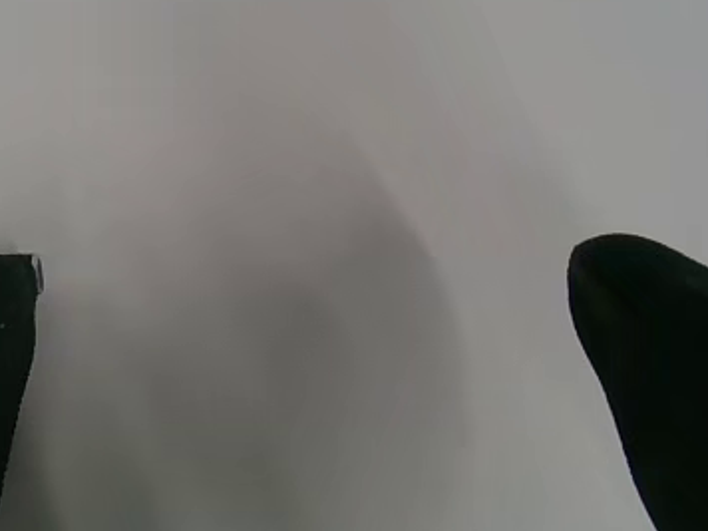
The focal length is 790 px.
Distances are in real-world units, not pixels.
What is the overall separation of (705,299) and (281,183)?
6.7 cm

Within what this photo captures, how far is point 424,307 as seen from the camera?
0.404 feet

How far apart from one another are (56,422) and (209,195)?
4.1cm

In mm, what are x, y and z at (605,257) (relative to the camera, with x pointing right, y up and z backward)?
(29, 1, -94)

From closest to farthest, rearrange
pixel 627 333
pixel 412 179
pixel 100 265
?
1. pixel 627 333
2. pixel 100 265
3. pixel 412 179

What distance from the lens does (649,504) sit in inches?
3.33

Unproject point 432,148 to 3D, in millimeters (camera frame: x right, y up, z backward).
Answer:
(13, 21, -138)

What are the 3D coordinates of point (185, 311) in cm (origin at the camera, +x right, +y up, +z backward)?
(-2.4, -0.6, -11.0)

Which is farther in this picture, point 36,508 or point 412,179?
point 412,179

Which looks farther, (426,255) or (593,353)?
(426,255)

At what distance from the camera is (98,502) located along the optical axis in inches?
3.73

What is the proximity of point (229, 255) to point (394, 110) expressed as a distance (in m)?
0.043

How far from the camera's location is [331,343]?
0.115 metres

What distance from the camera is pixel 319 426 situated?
109 millimetres

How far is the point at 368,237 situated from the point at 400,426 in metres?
0.030

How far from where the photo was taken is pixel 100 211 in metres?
0.111

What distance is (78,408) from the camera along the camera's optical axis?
0.323ft

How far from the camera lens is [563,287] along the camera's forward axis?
13.3 cm

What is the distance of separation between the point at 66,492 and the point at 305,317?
4.1cm

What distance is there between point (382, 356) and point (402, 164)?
3.6cm

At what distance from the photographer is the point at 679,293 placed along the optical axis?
0.263ft

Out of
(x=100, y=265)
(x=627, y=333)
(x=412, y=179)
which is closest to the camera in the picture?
(x=627, y=333)

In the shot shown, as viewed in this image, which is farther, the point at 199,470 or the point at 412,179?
the point at 412,179
